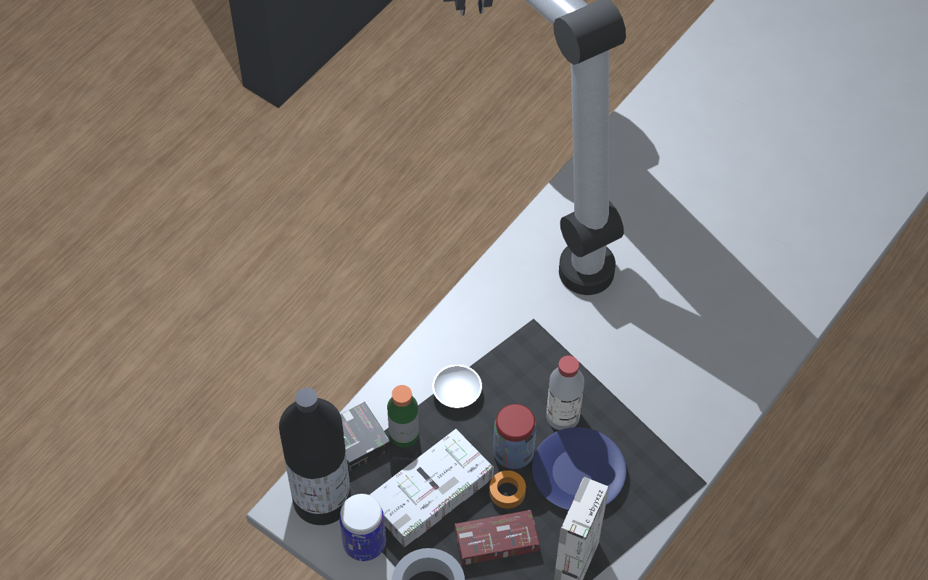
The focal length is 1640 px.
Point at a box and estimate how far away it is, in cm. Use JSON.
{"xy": [496, 537], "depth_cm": 240.6}
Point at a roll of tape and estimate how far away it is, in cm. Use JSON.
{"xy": [510, 479], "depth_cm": 247.2}
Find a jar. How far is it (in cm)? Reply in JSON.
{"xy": [362, 527], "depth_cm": 232.6}
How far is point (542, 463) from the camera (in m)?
2.487
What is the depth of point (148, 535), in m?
3.169
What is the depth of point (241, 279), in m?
3.494
